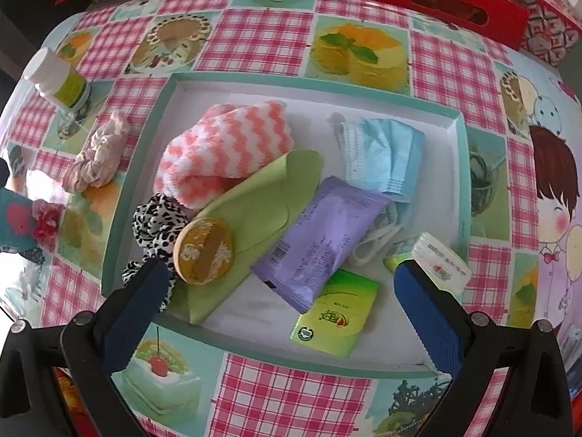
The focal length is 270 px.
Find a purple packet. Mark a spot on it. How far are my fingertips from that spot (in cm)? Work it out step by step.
Where the fingertips would meet: pixel (281, 255), depth ≈ 12.9 cm
Purple packet: pixel (297, 267), depth ≈ 18.2 cm
Ahead = object depth - fingertip depth = 18.2 - 12.9 = 5.3 cm
Right of the fingertips ≈ 1.2 cm
Down from the fingertips ≈ 2.3 cm
Distance = sqrt(ahead^2 + right^2 + down^2) = sqrt(5.3^2 + 1.2^2 + 2.3^2) = 5.9 cm
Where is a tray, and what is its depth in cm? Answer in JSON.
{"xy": [253, 322], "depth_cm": 19.7}
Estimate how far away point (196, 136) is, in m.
0.202
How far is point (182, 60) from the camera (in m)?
0.296
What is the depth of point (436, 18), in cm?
28.5
